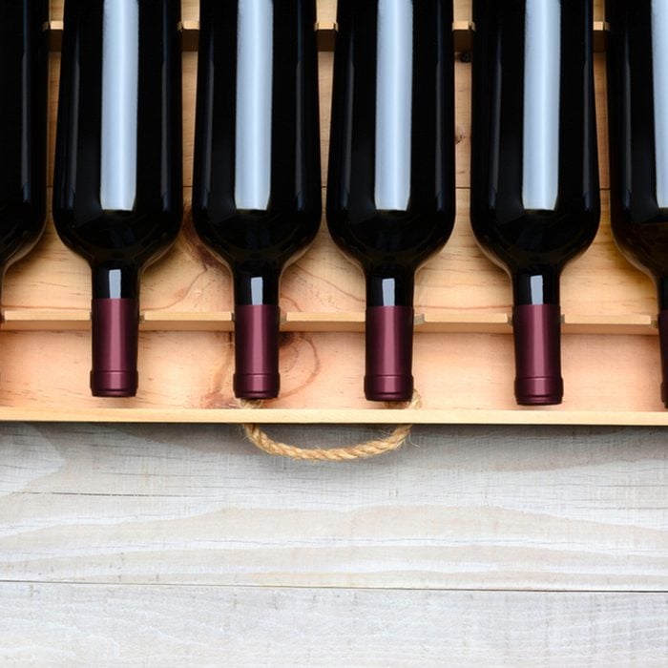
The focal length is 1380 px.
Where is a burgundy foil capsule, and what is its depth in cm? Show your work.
Location: (537, 354)
Edge pixels: (536, 304), (539, 405)
Span in pixels = √((539 − 536)² + (405 − 304)²) = 101 px
Physical span ≈ 6.0 cm
Distance from the camera = focal length × physical span ÷ span in pixels = 1380 × 6.0 ÷ 101 = 82.0 cm
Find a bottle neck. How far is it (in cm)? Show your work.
Location: (114, 330)
Edge pixels: (114, 396), (115, 265)
Span in pixels = √((115 − 114)² + (396 − 265)²) = 131 px
Physical span ≈ 7.9 cm
Distance from the camera = focal length × physical span ÷ span in pixels = 1380 × 7.9 ÷ 131 = 83.2 cm
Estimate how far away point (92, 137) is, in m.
0.84
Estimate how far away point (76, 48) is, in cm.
84.8
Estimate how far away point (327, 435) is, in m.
0.89
